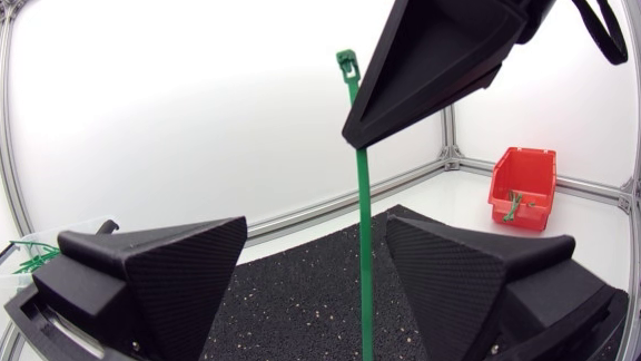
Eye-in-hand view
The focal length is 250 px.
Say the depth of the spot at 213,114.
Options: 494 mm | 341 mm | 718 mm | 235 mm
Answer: 494 mm
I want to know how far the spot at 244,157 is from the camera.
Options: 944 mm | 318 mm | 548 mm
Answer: 548 mm
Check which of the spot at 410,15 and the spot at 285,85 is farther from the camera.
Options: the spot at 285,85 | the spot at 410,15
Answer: the spot at 285,85
